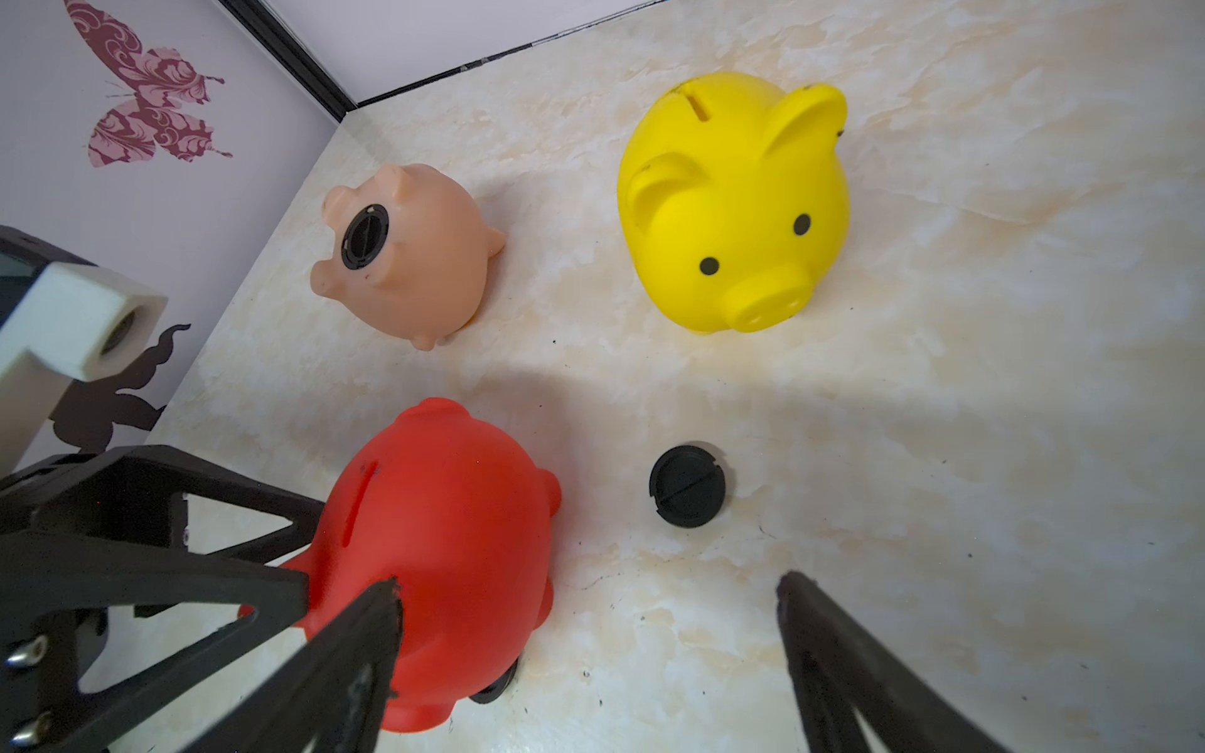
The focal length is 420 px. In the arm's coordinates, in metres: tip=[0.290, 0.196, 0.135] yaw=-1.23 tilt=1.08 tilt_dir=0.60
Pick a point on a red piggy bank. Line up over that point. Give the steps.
Red piggy bank: pixel (441, 506)
Spot straight below the gripper: (708, 623)
Gap right in the picture ≈ -0.079 m
Gap up in the picture ≈ 0.035 m
Picture right, in the arm's axes = (cos(yaw), sin(yaw)) = (cos(-1.23), sin(-1.23)) = (0.334, -0.942)
Picture up, in the arm's axes = (-sin(yaw), cos(yaw)) = (0.942, 0.334)
Move = gap right × picture right + gap up × picture up = -0.079 × (0.334, -0.942) + 0.035 × (0.942, 0.334) = (0.007, 0.086) m
Target = tip + move = (0.290, 0.196) + (0.007, 0.086) = (0.297, 0.282) m
Length of the move = √(0.007² + 0.086²) = 0.086 m
Lined up before moving (within 0.02 m)? 0.086 ≥ 0.02, so no
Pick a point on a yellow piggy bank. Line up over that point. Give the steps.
Yellow piggy bank: pixel (734, 194)
Spot straight below the gripper: (708, 623)
Gap right in the picture ≈ 0.050 m
Gap up in the picture ≈ 0.133 m
Picture right, in the arm's axes = (cos(yaw), sin(yaw)) = (cos(-1.23), sin(-1.23)) = (0.334, -0.942)
Picture up, in the arm's axes = (-sin(yaw), cos(yaw)) = (0.942, 0.334)
Move = gap right × picture right + gap up × picture up = 0.050 × (0.334, -0.942) + 0.133 × (0.942, 0.334) = (0.142, -0.003) m
Target = tip + move = (0.290, 0.196) + (0.142, -0.003) = (0.432, 0.193) m
Length of the move = √(0.142² + (-0.003)²) = 0.142 m
Lined up before moving (within 0.02 m)? 0.142 ≥ 0.02, so no
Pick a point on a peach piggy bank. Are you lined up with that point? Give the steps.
Peach piggy bank: pixel (416, 244)
Spot straight below the gripper: (708, 623)
Gap right in the picture ≈ -0.136 m
Gap up in the picture ≈ 0.192 m
Picture right, in the arm's axes = (cos(yaw), sin(yaw)) = (cos(-1.23), sin(-1.23)) = (0.334, -0.942)
Picture up, in the arm's axes = (-sin(yaw), cos(yaw)) = (0.942, 0.334)
Move = gap right × picture right + gap up × picture up = -0.136 × (0.334, -0.942) + 0.192 × (0.942, 0.334) = (0.135, 0.192) m
Target = tip + move = (0.290, 0.196) + (0.135, 0.192) = (0.425, 0.388) m
Length of the move = √(0.135² + 0.192²) = 0.235 m
Lined up (within 0.02 m)? 0.235 ≥ 0.02, so no
